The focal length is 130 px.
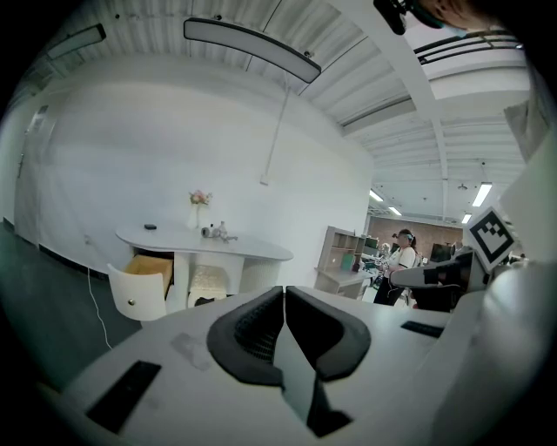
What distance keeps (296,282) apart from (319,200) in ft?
3.635

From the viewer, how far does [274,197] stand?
1.344 meters

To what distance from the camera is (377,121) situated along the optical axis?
3.776 ft

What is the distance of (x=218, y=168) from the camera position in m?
1.069

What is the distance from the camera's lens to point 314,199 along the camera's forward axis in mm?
1575

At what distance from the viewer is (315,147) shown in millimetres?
1492

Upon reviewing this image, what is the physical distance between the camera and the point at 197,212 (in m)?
1.047

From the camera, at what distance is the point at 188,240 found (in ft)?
2.199

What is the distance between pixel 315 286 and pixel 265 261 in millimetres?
1262

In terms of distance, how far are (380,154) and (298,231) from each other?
7.512ft

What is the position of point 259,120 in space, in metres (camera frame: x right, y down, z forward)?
(-0.214, -1.065, 1.156)

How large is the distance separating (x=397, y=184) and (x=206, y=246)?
4304 millimetres

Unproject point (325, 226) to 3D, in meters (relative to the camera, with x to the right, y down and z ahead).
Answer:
(0.617, 0.053, 1.723)

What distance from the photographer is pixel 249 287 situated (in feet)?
2.905

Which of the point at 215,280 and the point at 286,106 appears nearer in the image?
the point at 215,280

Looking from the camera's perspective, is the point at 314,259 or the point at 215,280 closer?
the point at 215,280

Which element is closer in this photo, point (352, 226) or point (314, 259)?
point (314, 259)
